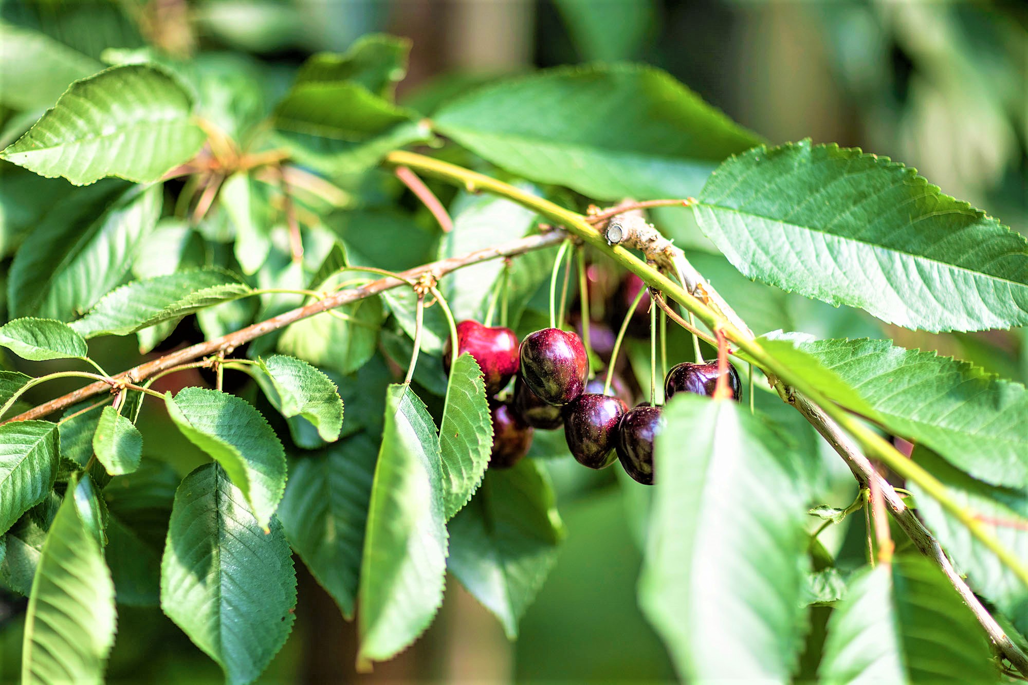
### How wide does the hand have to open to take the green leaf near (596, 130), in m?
0.049 m

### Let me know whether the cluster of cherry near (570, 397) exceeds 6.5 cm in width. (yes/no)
yes

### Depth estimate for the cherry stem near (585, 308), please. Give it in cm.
26.4 cm

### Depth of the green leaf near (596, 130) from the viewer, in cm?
32.9 cm

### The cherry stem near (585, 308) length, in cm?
4.1 cm

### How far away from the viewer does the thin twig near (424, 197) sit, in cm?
31.7 cm

